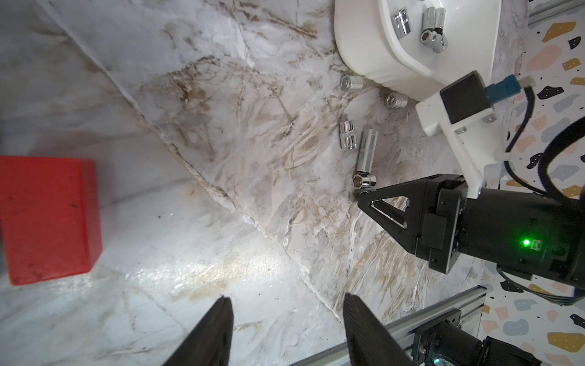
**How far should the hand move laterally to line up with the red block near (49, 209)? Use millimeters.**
117 millimeters to the left

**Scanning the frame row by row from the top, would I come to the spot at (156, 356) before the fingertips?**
No

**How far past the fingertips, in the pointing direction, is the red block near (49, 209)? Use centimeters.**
About 2.3 centimeters

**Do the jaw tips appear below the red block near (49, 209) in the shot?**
Yes

